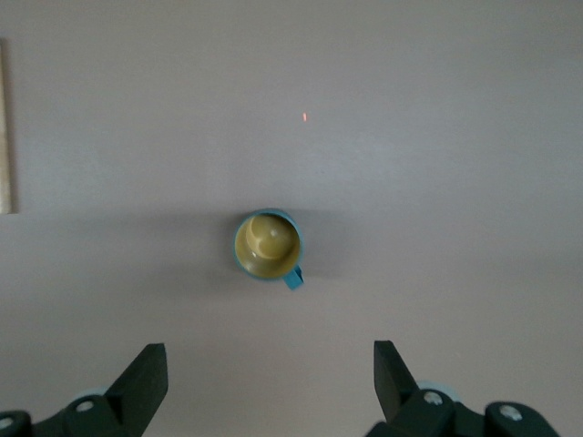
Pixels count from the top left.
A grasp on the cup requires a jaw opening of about 93 mm.
